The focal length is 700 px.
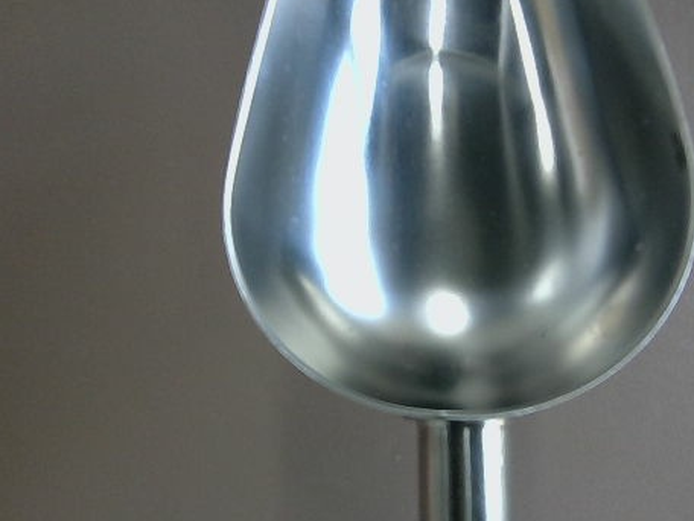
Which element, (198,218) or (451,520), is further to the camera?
(198,218)

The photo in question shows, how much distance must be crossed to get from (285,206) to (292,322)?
0.024 meters

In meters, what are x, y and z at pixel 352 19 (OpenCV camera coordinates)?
(0.001, -0.052, 0.156)

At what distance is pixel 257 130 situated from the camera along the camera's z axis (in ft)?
0.487

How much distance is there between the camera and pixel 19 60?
293 mm

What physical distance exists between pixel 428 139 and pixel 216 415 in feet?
0.561

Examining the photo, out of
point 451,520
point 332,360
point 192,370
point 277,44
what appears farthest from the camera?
point 192,370

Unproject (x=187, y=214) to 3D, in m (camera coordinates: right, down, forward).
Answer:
(-0.062, -0.018, 0.285)

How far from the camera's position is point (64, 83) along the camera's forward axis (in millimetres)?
291

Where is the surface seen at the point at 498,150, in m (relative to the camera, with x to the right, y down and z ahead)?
(0.032, -0.023, 0.149)

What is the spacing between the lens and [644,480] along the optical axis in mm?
267

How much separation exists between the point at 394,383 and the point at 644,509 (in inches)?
7.49

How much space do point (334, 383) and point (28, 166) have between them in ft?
0.692

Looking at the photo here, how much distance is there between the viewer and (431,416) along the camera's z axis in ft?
0.370

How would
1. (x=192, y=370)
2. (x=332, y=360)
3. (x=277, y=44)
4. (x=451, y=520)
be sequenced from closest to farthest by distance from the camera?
(x=451, y=520)
(x=332, y=360)
(x=277, y=44)
(x=192, y=370)

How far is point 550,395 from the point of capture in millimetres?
129

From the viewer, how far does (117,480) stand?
28.1 cm

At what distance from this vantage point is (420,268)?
14.1 centimetres

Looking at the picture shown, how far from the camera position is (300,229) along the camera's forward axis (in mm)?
143

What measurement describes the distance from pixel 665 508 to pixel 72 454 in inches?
9.30

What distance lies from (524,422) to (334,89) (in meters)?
0.172

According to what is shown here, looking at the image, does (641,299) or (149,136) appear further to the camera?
(149,136)

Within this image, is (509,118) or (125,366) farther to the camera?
(125,366)
